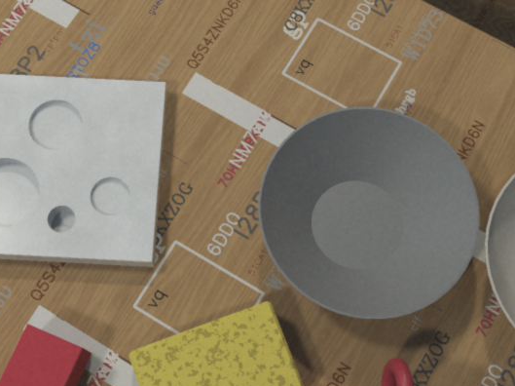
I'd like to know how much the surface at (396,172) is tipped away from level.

44°

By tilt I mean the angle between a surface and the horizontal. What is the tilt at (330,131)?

46°

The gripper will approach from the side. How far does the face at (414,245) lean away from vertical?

46°

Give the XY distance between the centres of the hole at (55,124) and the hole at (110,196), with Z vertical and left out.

69 mm

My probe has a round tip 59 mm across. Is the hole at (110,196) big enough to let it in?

No

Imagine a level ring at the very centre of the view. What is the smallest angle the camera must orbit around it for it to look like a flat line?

72°

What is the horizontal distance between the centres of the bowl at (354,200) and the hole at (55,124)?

231 mm

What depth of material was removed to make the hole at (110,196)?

4 mm

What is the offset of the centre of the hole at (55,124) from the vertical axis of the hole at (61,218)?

72 mm

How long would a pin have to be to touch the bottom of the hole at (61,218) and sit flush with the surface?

14 mm

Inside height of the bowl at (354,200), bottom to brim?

39 mm

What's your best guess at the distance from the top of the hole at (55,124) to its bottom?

4 mm

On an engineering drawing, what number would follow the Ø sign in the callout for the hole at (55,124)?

39 mm

